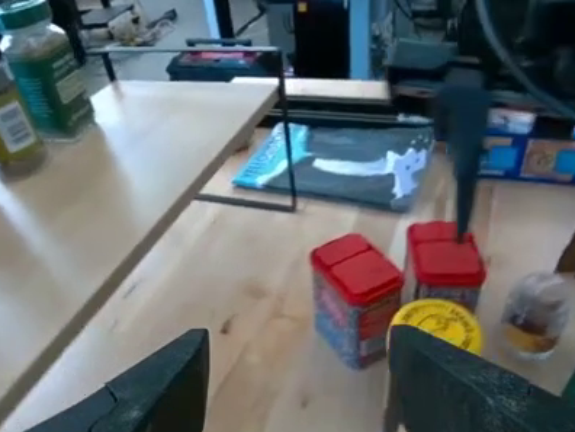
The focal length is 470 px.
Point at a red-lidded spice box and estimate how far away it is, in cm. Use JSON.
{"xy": [356, 277], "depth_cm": 33.1}
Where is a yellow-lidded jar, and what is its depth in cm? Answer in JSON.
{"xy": [433, 314], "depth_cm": 26.2}
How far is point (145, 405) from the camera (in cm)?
6.8
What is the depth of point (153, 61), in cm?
355.9
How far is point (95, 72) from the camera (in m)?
3.622
